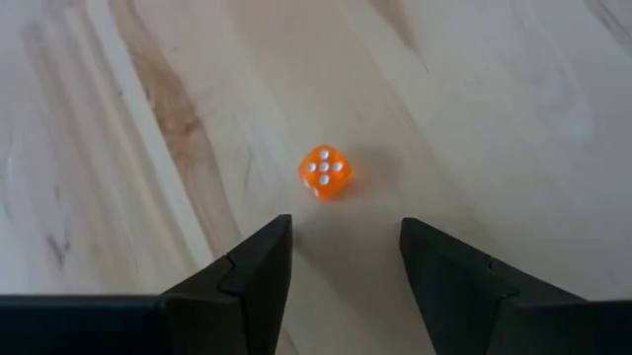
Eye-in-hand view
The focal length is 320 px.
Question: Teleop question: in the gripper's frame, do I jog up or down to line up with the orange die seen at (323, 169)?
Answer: up

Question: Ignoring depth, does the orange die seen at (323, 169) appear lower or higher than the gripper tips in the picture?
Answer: higher

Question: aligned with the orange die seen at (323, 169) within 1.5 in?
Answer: yes

